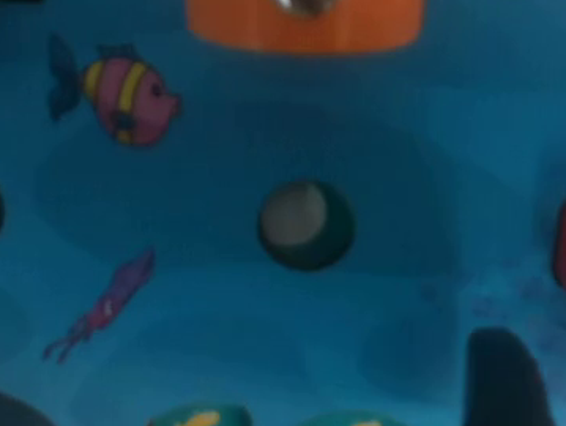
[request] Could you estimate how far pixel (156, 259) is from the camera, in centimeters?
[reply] Maybe 13.3 cm.
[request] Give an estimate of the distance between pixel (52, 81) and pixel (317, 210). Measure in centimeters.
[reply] About 3.9 cm apart.
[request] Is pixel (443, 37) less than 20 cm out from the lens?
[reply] Yes.
